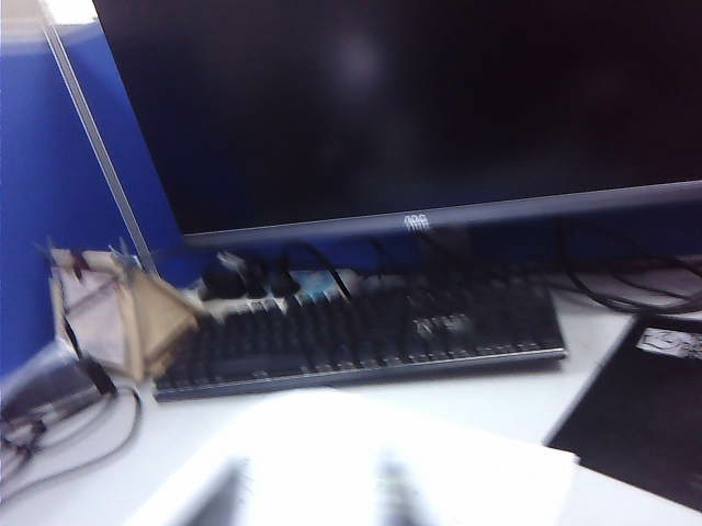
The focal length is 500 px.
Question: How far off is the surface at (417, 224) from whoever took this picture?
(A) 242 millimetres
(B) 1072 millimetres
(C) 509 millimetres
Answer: (C) 509 millimetres

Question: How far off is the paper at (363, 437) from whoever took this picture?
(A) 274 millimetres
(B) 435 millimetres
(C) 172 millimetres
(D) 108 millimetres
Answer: (B) 435 millimetres

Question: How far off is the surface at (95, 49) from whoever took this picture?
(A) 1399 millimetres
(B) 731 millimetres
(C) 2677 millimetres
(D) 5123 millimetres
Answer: (B) 731 millimetres

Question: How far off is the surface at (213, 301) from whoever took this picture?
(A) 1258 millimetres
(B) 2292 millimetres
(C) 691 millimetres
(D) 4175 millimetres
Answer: (C) 691 millimetres

